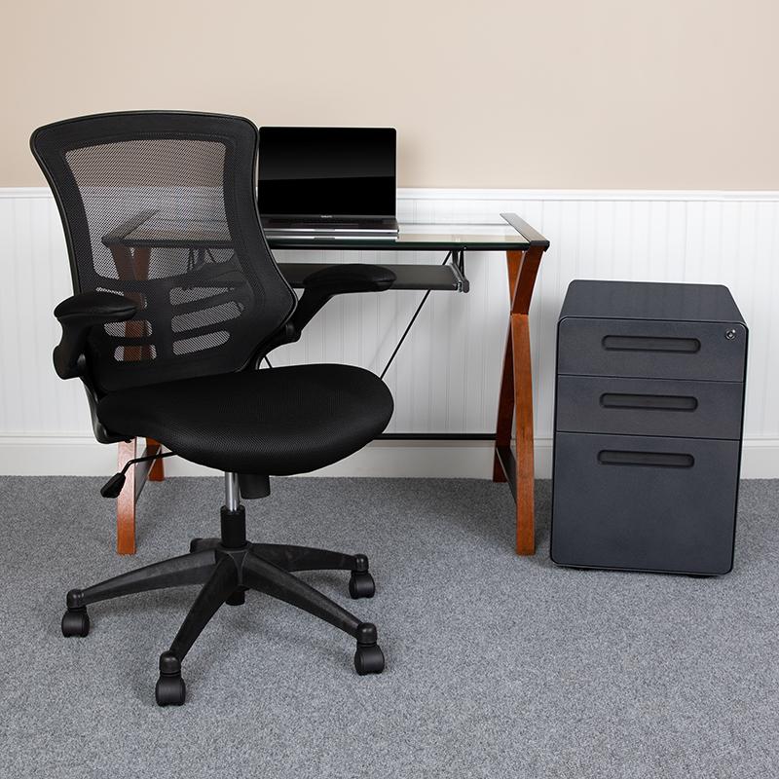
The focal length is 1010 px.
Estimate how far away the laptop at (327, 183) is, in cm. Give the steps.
Edge pixels: (257, 182), (396, 182)
Actual size ≈ 35.4 cm
Size in the image = 396 - 257 = 139 px
Depth = focal length * actual size / size in the image = 1010 * 35.4 / 139 = 257.2 cm
